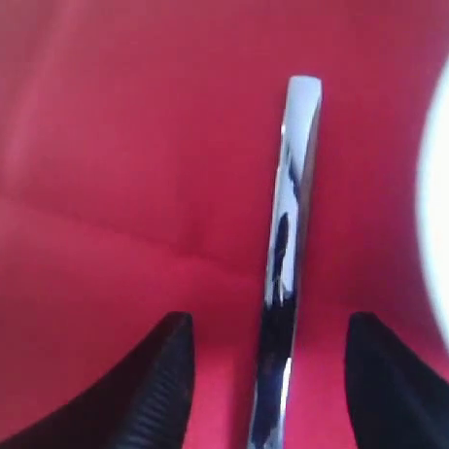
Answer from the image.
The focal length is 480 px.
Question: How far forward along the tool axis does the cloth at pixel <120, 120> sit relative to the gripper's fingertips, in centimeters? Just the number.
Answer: 3.9

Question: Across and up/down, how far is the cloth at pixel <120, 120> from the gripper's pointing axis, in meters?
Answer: 0.044 left; 0.050 up

